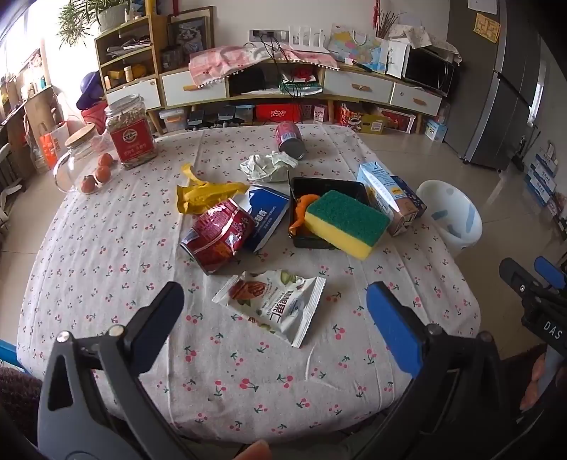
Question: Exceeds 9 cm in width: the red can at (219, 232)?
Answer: Nope

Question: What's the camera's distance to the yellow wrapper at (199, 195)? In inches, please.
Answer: That's 12.3 in.

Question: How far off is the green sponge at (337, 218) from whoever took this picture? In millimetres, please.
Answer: That's 227 mm.

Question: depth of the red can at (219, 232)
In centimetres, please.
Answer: 24.5 cm, roughly.

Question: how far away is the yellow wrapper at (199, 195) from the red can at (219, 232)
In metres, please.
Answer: Best guess: 0.098 m.

